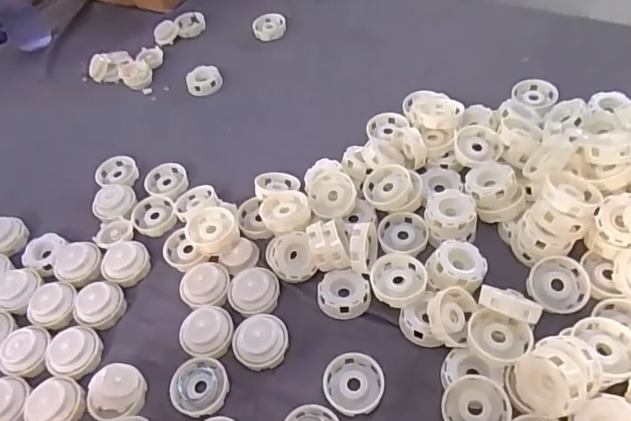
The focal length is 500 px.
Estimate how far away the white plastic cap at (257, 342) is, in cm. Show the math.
Edges: (260, 314), (260, 371)
Physical span ≈ 6.4 cm
Span in the image = 371 − 314 = 57 px
Distance = focal length × physical span / span in the image = 500 × 6.4 / 57 = 56.1 cm
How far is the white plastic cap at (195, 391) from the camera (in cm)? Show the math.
Edges: (168, 389), (229, 389)
Physical span ≈ 6.7 cm
Span in the image = 229 − 168 = 61 px
Distance = focal length × physical span / span in the image = 500 × 6.7 / 61 = 54.9 cm
